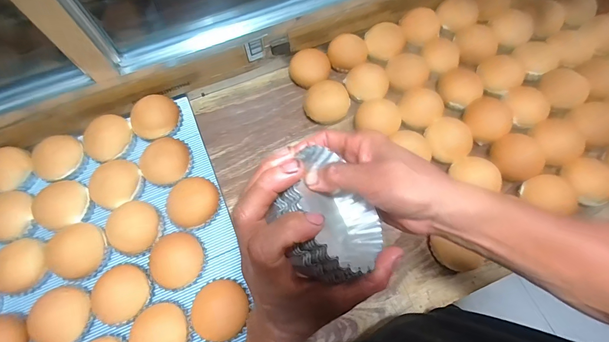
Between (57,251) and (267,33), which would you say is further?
(267,33)

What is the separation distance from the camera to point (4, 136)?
0.601 metres

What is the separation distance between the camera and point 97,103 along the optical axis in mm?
634

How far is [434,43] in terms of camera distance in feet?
2.326

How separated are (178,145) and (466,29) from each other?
689 millimetres

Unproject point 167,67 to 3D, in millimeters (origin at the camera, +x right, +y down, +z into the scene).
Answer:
(-282, -212, 654)

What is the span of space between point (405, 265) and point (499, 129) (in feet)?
1.111

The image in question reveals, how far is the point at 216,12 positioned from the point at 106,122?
341mm

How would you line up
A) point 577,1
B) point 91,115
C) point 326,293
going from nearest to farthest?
point 326,293 < point 91,115 < point 577,1

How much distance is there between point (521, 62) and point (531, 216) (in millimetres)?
603

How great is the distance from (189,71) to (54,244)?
0.407m

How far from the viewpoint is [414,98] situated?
2.176 ft

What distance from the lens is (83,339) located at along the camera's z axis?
1.733ft

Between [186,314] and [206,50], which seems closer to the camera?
[186,314]

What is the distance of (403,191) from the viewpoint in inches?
9.56

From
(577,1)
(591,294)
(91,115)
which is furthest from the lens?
(577,1)

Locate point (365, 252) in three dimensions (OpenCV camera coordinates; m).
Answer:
(0.049, 0.066, 0.257)

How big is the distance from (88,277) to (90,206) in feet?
0.422

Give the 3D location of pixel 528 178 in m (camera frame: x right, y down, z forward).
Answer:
(0.433, 0.015, 0.613)

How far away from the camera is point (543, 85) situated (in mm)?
682

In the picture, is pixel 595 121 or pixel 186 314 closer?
pixel 186 314

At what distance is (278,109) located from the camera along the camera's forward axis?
2.364 feet

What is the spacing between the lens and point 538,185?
1.979 ft
